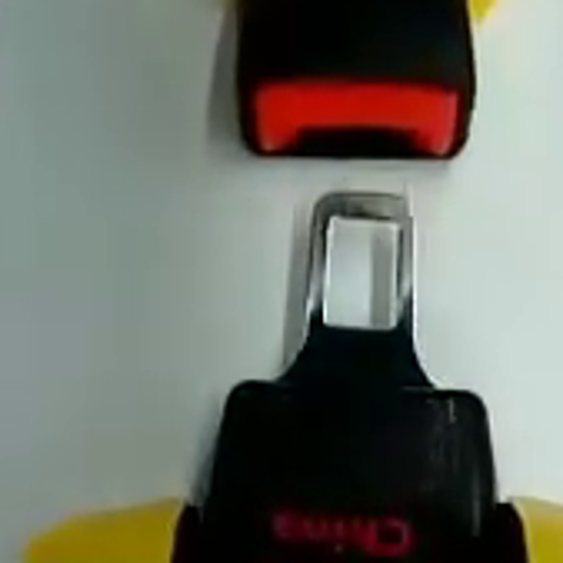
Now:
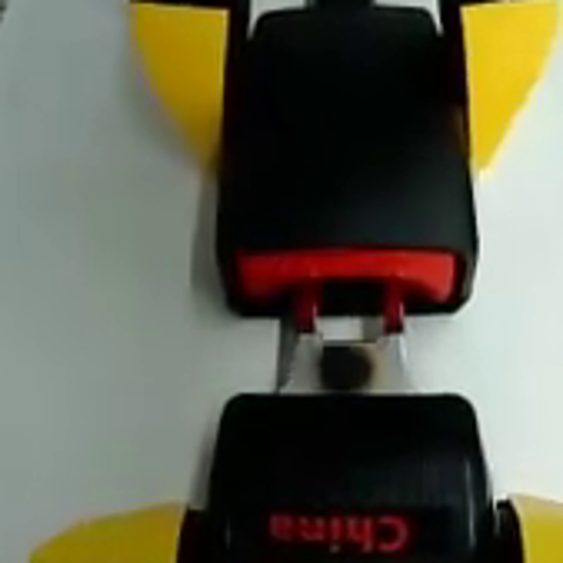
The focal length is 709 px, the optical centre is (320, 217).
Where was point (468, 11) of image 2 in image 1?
out of view
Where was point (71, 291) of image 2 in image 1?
[99, 111]
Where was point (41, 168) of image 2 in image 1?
[72, 12]
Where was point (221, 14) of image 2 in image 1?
out of view
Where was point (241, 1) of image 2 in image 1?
out of view
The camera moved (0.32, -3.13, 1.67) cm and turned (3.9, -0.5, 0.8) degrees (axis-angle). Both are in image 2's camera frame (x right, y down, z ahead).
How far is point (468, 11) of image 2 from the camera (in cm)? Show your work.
Match in image 1: out of view, so can't triangulate
Depth ≈ 14.0 cm
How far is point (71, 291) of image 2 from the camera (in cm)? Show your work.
Match in image 1: (99, 111)
Lens distortion: too large to triangulate
Depth ≈ 15.6 cm
